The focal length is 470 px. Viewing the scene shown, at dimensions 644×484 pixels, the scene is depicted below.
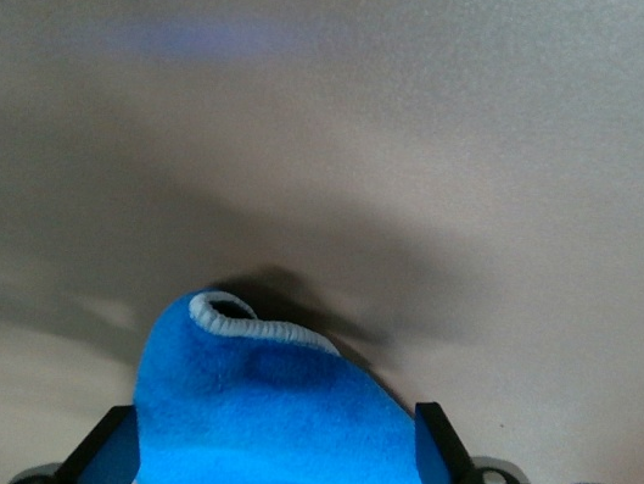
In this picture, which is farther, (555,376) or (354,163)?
(555,376)

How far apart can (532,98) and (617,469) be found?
7.48 inches

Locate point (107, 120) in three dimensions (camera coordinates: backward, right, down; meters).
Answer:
(-0.111, -0.052, -0.029)

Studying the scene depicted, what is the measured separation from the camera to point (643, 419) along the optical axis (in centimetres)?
18.7

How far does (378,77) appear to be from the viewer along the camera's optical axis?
0.342ft

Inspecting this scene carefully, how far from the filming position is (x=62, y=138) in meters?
0.114

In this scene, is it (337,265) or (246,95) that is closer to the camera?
(246,95)

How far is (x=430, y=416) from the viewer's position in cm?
13.7

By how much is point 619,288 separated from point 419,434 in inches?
2.94

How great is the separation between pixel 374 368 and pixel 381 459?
0.030m

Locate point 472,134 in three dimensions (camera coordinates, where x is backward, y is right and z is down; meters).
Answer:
(-0.113, 0.036, -0.026)

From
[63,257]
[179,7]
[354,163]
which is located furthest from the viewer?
[63,257]

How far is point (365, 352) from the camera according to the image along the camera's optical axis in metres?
0.164

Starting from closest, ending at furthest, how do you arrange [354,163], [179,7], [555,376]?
1. [179,7]
2. [354,163]
3. [555,376]

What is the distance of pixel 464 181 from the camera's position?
0.396ft

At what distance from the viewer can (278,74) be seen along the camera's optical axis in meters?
0.104

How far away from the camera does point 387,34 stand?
0.324ft

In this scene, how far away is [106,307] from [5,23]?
87 mm

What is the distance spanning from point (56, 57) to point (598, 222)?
14.1 cm

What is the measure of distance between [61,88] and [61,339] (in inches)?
3.73

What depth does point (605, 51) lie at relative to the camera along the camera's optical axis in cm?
10.0

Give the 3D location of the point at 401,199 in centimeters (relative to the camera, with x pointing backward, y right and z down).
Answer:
(-12.5, 2.1, -1.1)

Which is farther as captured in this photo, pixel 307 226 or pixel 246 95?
pixel 307 226
